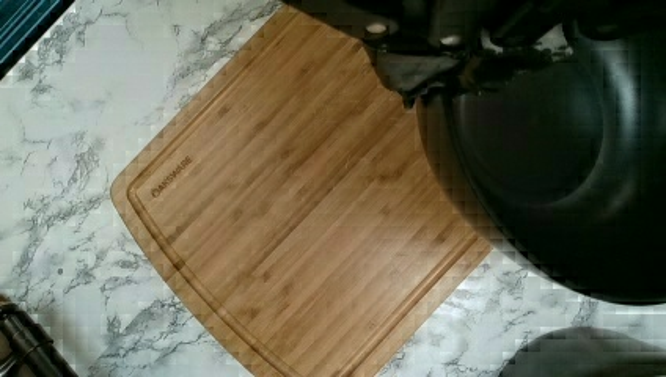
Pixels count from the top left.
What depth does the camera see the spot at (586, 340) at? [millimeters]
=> ~386 mm
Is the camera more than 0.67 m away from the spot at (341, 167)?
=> no
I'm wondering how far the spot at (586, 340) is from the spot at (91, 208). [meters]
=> ~0.463 m
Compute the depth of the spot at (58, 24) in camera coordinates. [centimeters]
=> ~52.2 cm
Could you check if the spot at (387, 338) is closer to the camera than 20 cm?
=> no
